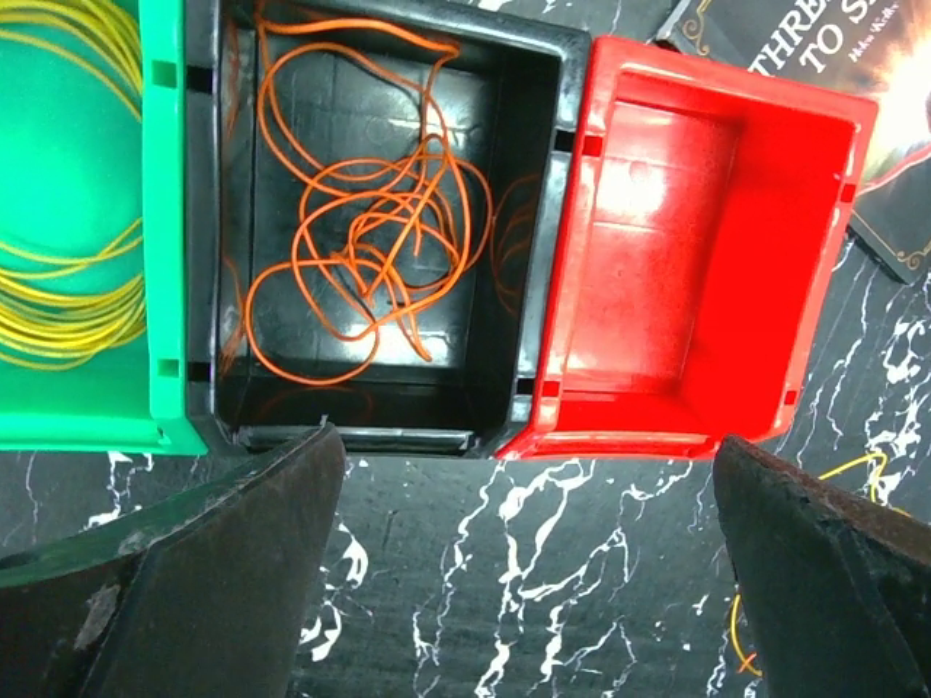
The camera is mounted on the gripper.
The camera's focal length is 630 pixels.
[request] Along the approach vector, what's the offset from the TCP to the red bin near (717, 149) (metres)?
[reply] About 0.192m
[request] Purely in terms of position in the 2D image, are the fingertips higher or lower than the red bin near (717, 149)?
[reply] Lower
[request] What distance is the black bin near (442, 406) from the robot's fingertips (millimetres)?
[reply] About 148mm
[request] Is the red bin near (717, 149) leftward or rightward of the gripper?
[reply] Right
